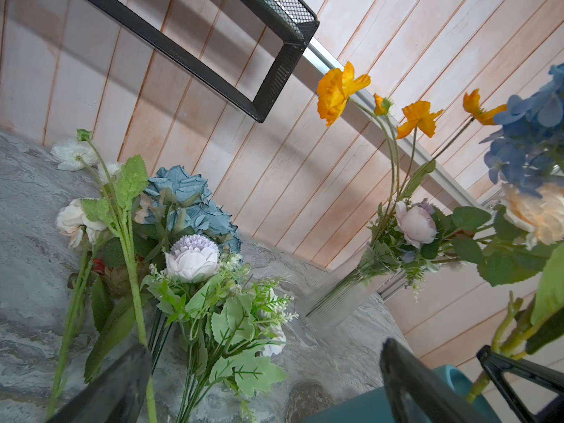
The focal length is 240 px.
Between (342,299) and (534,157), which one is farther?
(342,299)

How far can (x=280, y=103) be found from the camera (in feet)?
1.594

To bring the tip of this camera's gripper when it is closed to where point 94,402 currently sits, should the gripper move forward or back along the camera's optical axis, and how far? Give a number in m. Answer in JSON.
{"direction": "back", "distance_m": 0.031}

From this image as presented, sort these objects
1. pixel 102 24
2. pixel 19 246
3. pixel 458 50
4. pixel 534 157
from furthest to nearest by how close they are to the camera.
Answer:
pixel 458 50
pixel 102 24
pixel 19 246
pixel 534 157

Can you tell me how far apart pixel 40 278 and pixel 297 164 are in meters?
0.477

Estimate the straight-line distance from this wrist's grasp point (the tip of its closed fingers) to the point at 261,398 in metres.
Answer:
0.300

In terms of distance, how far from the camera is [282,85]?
0.320m

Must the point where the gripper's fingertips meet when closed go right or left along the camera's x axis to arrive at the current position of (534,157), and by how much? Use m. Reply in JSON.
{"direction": "right", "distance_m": 0.239}

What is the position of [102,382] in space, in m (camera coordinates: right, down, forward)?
(-0.055, 0.049, 0.067)

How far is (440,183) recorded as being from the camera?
63.1 centimetres

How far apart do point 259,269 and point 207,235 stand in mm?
169

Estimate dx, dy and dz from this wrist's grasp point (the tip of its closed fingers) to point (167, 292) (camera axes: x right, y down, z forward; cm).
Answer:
(-9.7, 1.6, 11.5)

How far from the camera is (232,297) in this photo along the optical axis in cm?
25.8

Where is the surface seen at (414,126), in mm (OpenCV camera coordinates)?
(189, -114, 360)

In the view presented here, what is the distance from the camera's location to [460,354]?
27.06 inches

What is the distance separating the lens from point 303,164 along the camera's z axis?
0.569 metres

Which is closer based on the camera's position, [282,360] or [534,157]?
[534,157]

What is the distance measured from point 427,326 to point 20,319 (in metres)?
0.934

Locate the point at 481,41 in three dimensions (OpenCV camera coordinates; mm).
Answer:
(394, -316, 514)

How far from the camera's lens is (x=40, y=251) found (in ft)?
0.899

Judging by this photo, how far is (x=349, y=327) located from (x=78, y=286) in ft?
1.802

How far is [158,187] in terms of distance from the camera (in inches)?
12.32

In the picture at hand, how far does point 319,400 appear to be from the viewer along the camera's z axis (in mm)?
382

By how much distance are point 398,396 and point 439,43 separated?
2.009 feet

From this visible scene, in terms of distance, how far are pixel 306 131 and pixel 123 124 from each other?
36.6 cm

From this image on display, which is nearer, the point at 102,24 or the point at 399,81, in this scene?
the point at 102,24

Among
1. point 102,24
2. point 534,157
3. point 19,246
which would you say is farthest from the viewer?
point 102,24
